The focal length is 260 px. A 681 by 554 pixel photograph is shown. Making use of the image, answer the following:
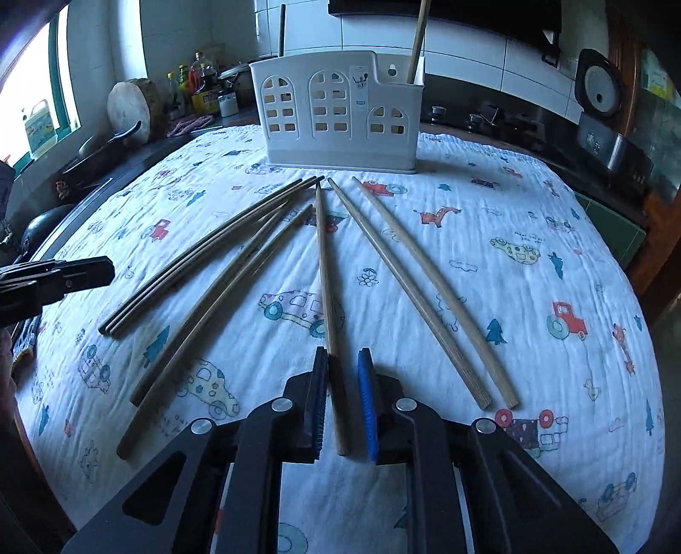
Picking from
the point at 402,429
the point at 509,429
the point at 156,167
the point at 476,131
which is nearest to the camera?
the point at 402,429

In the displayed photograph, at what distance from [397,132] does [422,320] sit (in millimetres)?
210

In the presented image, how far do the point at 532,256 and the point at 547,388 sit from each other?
120 mm

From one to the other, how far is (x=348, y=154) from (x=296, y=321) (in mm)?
214

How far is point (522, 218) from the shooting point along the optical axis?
0.219m

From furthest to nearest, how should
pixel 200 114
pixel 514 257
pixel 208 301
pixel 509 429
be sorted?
pixel 200 114 → pixel 514 257 → pixel 208 301 → pixel 509 429

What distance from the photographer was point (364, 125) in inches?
9.46

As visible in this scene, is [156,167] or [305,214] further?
[156,167]

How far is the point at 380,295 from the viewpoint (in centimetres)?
15.8

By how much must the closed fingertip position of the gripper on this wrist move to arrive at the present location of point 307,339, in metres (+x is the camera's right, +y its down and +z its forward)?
(-0.018, -0.010, 0.011)

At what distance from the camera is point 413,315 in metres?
0.149

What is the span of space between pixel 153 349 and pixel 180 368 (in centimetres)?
3.1

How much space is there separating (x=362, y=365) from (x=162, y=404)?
0.374ft

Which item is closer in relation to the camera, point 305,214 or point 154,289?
point 154,289

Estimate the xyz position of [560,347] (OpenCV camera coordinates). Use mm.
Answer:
(146, 38, 125)

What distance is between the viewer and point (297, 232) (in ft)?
0.663

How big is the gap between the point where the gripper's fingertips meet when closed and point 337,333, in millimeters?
18

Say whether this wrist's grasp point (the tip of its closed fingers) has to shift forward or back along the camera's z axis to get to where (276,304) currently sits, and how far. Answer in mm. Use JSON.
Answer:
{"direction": "forward", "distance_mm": 27}

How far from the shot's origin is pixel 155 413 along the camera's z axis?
109mm

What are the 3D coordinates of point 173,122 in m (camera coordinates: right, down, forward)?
(-0.591, -0.595, 0.645)

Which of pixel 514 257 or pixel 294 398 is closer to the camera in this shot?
pixel 294 398

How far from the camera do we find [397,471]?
0.094 meters

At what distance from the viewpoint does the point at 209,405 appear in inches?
4.52

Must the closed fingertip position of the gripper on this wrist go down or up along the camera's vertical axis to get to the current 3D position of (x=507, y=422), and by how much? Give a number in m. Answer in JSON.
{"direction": "down", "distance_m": 0.031}

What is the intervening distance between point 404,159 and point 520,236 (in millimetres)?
151

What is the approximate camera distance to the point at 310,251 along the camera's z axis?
0.609 feet

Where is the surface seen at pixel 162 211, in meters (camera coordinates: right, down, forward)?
(-0.212, -0.094, 0.251)
